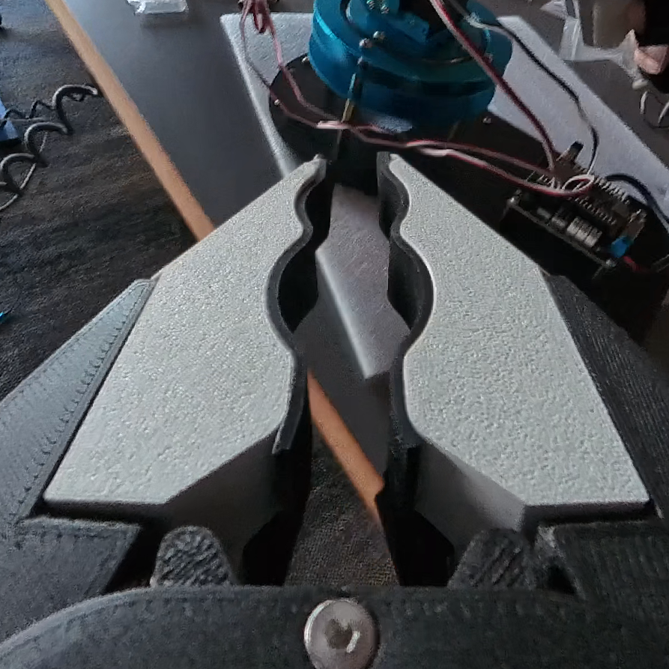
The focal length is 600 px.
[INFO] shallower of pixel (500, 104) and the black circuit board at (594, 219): the black circuit board at (594, 219)
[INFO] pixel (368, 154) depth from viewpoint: 35.0 cm
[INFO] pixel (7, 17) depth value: 201.0 cm
